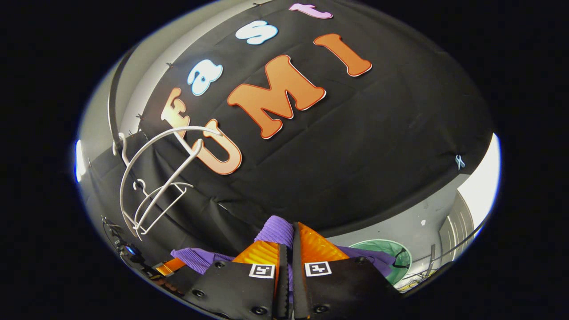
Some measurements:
Q: What depth would a depth sensor at the camera report for the green hamper at 384,247, in mm? Number only.
A: 416
Q: The point at 190,134 or the point at 284,230, which one's closer?
A: point at 284,230
Q: Tell me the distance between the camera and the point at 355,166. Give it in mm. Number only.
A: 681
Q: Is the point at 241,227 nearer to the point the photo was taken from than the point at 369,197? Answer yes or no.
A: no
Q: Distance from camera: which is greater, the point at 238,234 or the point at 180,82?
A: point at 238,234
Q: In the actual world, the green hamper at 384,247 is how far from the point at 238,234, in mm? Number only.
A: 997
